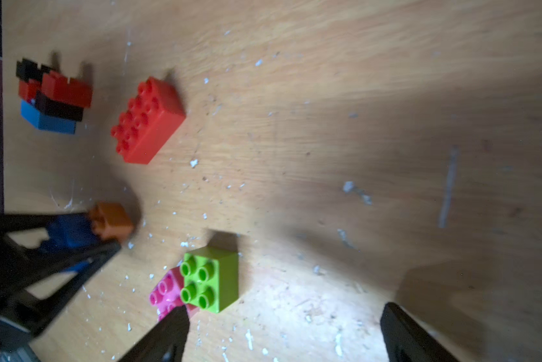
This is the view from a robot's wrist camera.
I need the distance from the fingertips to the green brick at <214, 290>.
0.056 m
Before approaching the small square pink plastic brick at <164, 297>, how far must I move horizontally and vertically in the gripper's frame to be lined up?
left: 0.084 m, down: 0.047 m
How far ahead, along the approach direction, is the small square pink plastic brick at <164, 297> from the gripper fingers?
0.047 m
